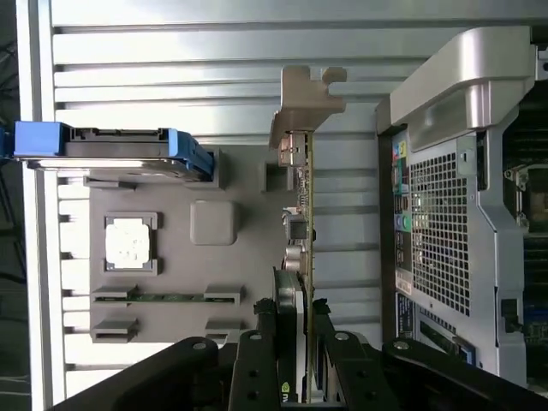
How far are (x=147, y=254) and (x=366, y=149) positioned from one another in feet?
0.822

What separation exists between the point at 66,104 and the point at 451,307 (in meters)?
0.415

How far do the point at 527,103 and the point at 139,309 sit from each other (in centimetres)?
43.9

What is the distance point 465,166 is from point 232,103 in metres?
0.238

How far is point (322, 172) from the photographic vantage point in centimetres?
36.0

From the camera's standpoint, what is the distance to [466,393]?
80 millimetres

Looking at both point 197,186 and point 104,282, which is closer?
point 197,186

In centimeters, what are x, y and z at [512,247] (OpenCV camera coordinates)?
(13.8, 2.2, 19.2)

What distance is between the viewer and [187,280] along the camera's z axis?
353 mm

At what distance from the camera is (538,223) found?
0.343 metres

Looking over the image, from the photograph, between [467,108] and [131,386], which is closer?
[131,386]

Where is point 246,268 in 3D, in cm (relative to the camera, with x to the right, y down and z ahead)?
(-2.8, 6.2, 35.5)

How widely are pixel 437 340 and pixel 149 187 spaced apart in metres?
0.309

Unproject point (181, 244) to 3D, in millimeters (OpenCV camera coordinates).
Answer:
(-95, 36, 352)

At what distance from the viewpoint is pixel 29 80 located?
0.355m

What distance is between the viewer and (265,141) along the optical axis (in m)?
0.359

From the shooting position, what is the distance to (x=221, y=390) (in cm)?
9.7

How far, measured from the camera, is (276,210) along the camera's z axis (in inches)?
13.97

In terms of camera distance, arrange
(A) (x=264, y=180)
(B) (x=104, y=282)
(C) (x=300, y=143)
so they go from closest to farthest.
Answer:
(C) (x=300, y=143) < (A) (x=264, y=180) < (B) (x=104, y=282)

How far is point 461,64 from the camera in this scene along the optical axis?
199 millimetres

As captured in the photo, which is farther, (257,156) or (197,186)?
(257,156)

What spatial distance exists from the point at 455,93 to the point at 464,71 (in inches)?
0.68

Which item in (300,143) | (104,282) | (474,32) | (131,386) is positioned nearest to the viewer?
(131,386)
